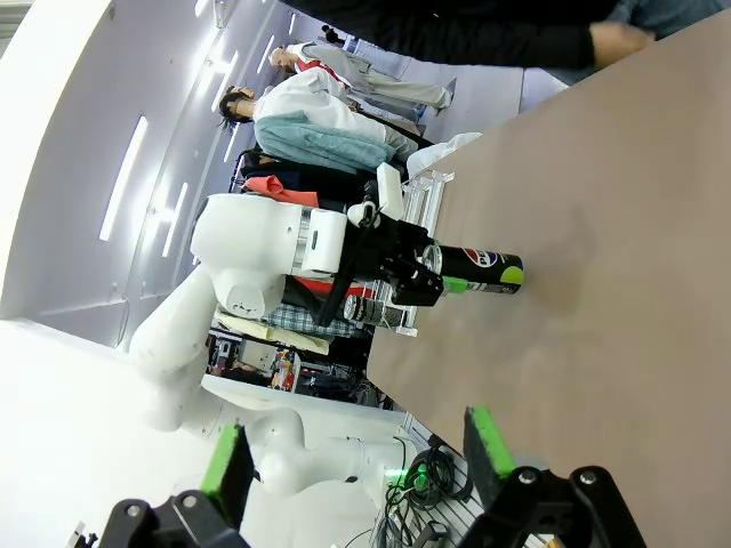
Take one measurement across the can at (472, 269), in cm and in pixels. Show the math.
True span: about 5.7 cm
Edges: (470, 290), (475, 249)
Apparent span = sqrt((475 - 470)^2 + (290 - 249)^2) = 41 px
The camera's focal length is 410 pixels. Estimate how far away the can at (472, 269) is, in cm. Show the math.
Distance from the camera = focal length * true span / apparent span = 410 * 5.7 / 41 = 57.0 cm
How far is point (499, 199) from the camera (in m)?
0.685
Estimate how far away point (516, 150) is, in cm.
66.1
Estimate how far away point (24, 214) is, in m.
1.938
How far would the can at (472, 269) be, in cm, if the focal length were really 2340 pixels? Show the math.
Distance from the camera = focal length * true span / apparent span = 2340 * 5.7 / 41 = 325.3 cm
